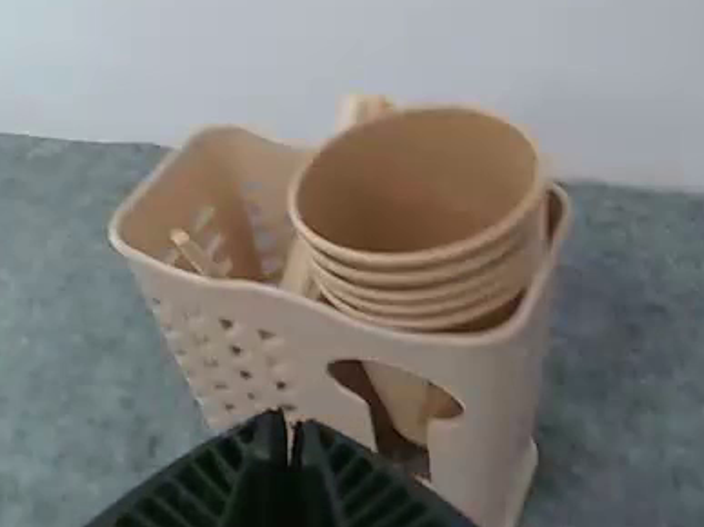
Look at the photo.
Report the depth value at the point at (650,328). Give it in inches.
Roughly 15.8 inches.
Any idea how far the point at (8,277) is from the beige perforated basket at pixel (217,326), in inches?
Roughly 10.0 inches.
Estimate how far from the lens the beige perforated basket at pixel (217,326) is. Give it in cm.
Roughly 28.1 centimetres.
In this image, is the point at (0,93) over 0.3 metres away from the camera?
Yes.
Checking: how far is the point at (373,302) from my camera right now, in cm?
Roughly 24.0 centimetres.
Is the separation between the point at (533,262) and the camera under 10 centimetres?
No.
